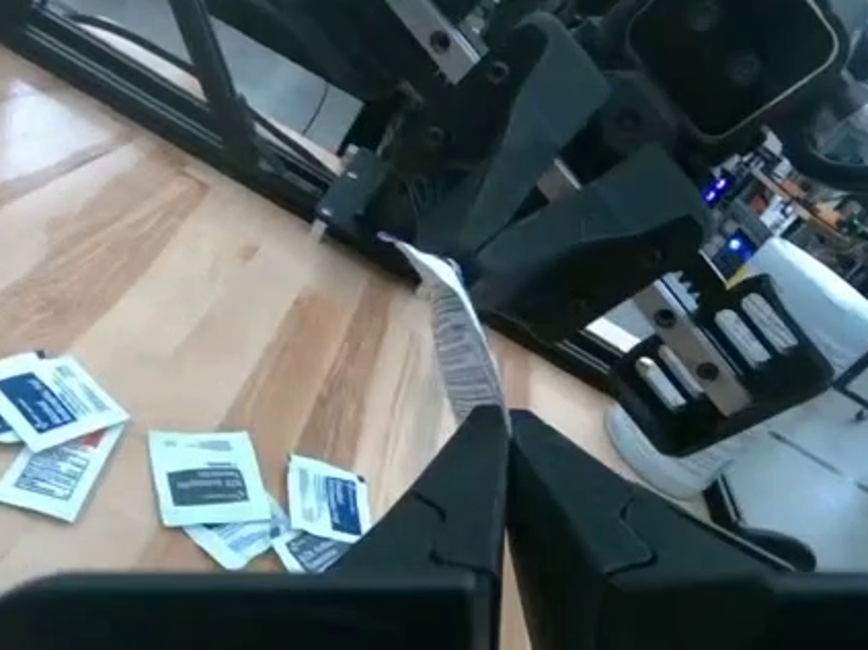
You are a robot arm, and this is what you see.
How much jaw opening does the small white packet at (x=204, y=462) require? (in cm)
5.1 centimeters
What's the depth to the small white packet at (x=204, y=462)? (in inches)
13.2 inches
